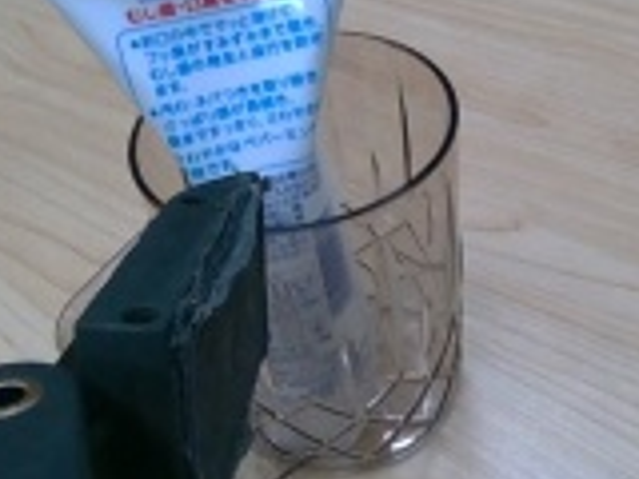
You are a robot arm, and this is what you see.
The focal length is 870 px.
Query: Which is nearer to us in this shot, the point at [549, 321] or the tumbler at [361, 313]?
Result: tumbler at [361, 313]
Query: Need depth of the printed tube at [229, 33] from the camera. Answer in mm. Number only.
Result: 170
Query: how far away is the tumbler at [361, 313] from the point at [309, 145]
Answer in mm. Number only.
Result: 44
Query: Let me know the depth of the point at [549, 113]. Answer in mm. Number only.
Result: 352
Query: the depth at the point at [29, 5]? Answer in mm. Number only.
Result: 484
Query: Is it more than 190mm from the camera to the point at [577, 453]? (Y/N)
Result: Y
